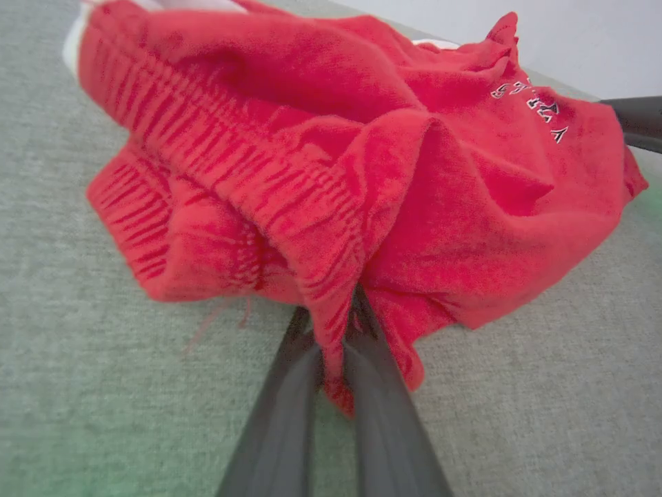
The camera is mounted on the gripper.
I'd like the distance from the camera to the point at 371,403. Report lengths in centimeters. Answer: 6.4
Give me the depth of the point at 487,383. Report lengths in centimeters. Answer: 11.2
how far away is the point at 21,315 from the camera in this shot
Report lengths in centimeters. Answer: 8.3
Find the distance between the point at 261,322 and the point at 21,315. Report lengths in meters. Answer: 0.059
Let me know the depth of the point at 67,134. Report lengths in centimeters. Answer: 11.3
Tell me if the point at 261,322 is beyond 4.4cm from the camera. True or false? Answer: True
